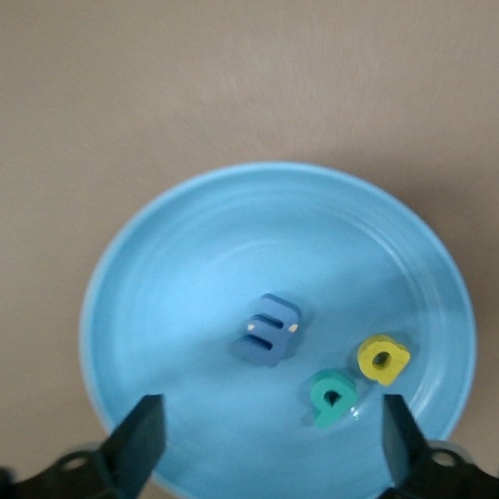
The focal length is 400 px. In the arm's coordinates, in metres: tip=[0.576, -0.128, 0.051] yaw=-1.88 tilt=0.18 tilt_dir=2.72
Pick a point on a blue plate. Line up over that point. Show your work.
Blue plate: at (277, 198)
Where the gripper would land: (281, 346)
Gap right in the picture ~ -0.001 m
Gap up in the picture ~ 0.077 m
Picture right, in the arm's axes = (cos(yaw), sin(yaw)) = (cos(-1.88), sin(-1.88)) = (-0.304, -0.953)
Picture up, in the arm's axes = (-sin(yaw), cos(yaw)) = (0.953, -0.304)
Move = gap right * picture right + gap up * picture up = -0.001 * (-0.304, -0.953) + 0.077 * (0.953, -0.304) = (0.074, -0.022) m
New position = tip + move = (0.576, -0.128) + (0.074, -0.022) = (0.650, -0.150) m
Length of the move = sqrt(0.074**2 + (-0.022)**2) = 0.077 m
Lined up before the move (within 0.02 m)? 0.077 >= 0.02, so no
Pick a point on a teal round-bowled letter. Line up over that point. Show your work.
Teal round-bowled letter: at (333, 396)
Where the gripper would land: (281, 346)
Gap right in the picture ~ 0.027 m
Gap up in the picture ~ -0.035 m
Picture right, in the arm's axes = (cos(yaw), sin(yaw)) = (cos(-1.88), sin(-1.88)) = (-0.304, -0.953)
Picture up, in the arm's axes = (-sin(yaw), cos(yaw)) = (0.953, -0.304)
Move = gap right * picture right + gap up * picture up = 0.027 * (-0.304, -0.953) + (-0.035) * (0.953, -0.304) = (-0.042, -0.015) m
New position = tip + move = (0.576, -0.128) + (-0.042, -0.015) = (0.534, -0.143) m
Length of the move = sqrt((-0.042)**2 + (-0.015)**2) = 0.045 m
Lined up before the move (within 0.02 m)? 0.045 >= 0.02, so no
